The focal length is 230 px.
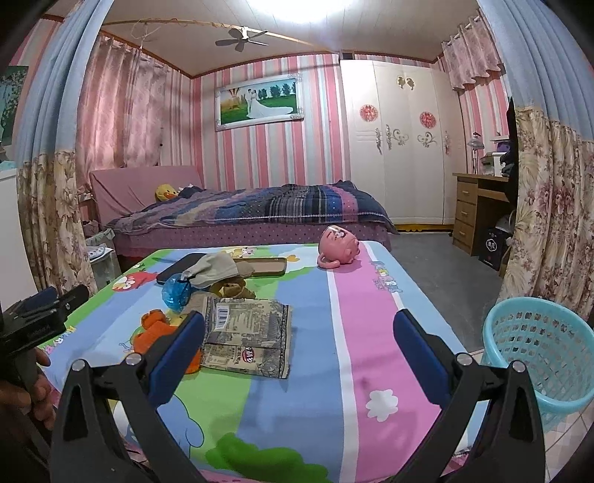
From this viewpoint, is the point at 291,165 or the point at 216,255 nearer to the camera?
the point at 216,255

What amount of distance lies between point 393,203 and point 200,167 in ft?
9.176

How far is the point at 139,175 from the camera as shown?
6.407 feet

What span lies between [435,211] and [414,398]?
2.789m

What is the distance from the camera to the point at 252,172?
3141 mm

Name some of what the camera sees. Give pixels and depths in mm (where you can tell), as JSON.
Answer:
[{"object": "wrapper", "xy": [247, 334], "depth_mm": 244}, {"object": "flat tin", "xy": [267, 266], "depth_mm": 506}, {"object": "orange bag", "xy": [156, 334]}, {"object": "turquoise plastic basket", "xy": [538, 353]}]

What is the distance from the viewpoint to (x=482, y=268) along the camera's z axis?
139.1 cm

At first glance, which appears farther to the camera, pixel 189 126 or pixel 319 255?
pixel 189 126

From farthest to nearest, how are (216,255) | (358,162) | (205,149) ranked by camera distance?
(205,149), (358,162), (216,255)

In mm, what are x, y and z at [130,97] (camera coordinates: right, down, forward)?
(-1768, -1540, 1537)

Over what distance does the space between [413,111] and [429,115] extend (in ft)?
0.736

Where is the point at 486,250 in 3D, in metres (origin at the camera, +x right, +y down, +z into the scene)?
(1.594, 0.057, 1.445)

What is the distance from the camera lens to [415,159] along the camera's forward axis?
7.492 ft

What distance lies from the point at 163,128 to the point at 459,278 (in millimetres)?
3516

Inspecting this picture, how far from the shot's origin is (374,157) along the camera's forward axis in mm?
2347

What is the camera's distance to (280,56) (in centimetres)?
254.6

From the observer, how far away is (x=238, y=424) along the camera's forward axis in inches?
6.17

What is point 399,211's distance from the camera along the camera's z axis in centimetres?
247.8
